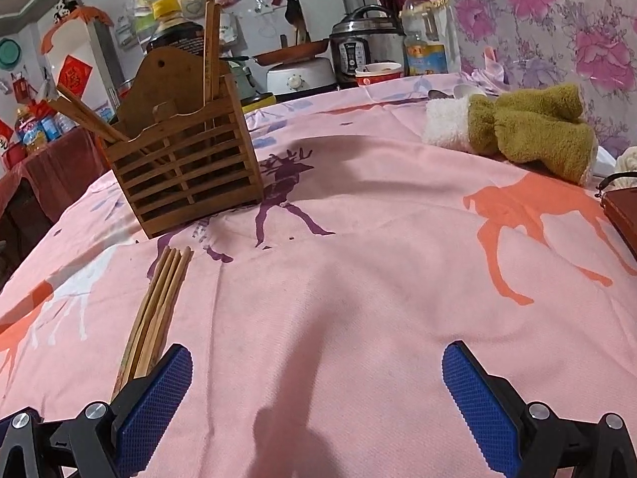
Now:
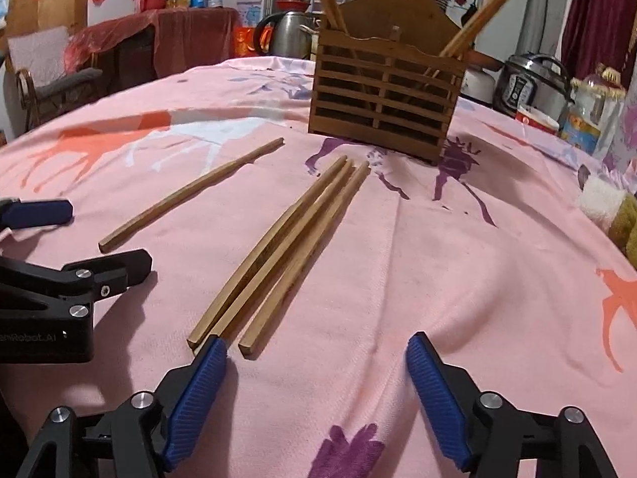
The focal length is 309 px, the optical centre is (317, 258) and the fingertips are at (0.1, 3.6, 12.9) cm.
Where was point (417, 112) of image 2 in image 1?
[218, 167]
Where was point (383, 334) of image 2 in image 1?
[216, 416]
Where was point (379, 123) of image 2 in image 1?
[192, 197]
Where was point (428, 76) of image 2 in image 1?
[209, 129]
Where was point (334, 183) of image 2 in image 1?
[158, 288]
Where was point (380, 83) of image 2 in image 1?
[172, 163]
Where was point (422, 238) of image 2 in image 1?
[244, 298]
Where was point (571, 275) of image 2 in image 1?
[428, 232]
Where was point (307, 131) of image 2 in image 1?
[148, 238]
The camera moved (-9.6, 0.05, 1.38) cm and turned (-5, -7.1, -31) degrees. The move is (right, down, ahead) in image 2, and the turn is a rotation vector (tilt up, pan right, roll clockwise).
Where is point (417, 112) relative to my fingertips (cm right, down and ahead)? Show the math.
Match in image 1: (218, 167)
Lens distortion: too large to triangulate
Depth by eye: about 26.4 cm
Right of the camera: about 9.6 cm
Down from the camera: about -14.1 cm
Offset = (right, down, depth) - fingertips = (9.6, -14.1, 26.4) - (0.1, 3.6, 12.9) = (9.5, -17.7, 13.5) cm
Is that point where the fingertips would close? no
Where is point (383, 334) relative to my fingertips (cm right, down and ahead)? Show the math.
Match in image 1: (216, 416)
Lens distortion: too large to triangulate
Depth by eye: about 13.5 cm
Right of the camera: about 3.0 cm
Down from the camera: about 3.5 cm
Offset = (right, down, depth) - fingertips = (3.0, 3.5, 13.5) - (0.1, 3.6, 12.9) = (2.9, -0.1, 0.6) cm
Is that point where the fingertips would close? maybe
